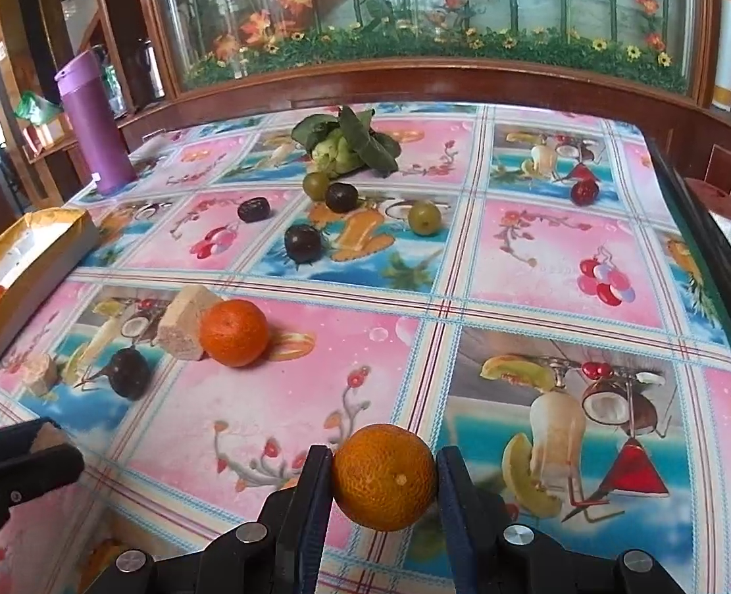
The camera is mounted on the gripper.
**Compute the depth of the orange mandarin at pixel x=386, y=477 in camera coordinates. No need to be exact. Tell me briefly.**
That's 0.10 metres.

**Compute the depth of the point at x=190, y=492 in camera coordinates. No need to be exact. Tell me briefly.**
That's 0.16 metres.

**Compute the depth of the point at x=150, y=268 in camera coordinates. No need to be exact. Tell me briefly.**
That's 0.30 metres.

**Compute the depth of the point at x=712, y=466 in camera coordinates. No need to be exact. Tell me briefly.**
That's 0.12 metres.

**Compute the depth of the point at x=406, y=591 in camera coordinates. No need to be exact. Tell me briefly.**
That's 0.12 metres.

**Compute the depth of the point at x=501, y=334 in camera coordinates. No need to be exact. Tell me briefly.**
That's 0.20 metres.

